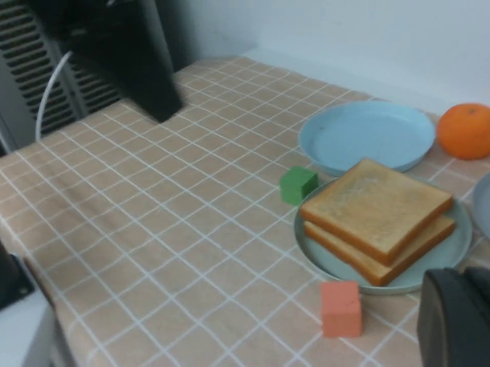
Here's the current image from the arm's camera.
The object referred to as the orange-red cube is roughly 1.9 in long.
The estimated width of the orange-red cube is 1.3 in.
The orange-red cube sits 16.2 in from the camera.
